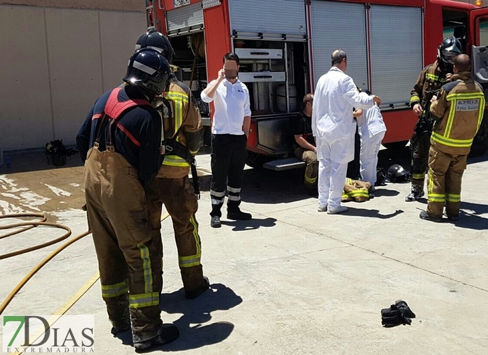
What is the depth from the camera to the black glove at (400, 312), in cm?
337.1
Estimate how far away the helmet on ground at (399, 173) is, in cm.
810.2
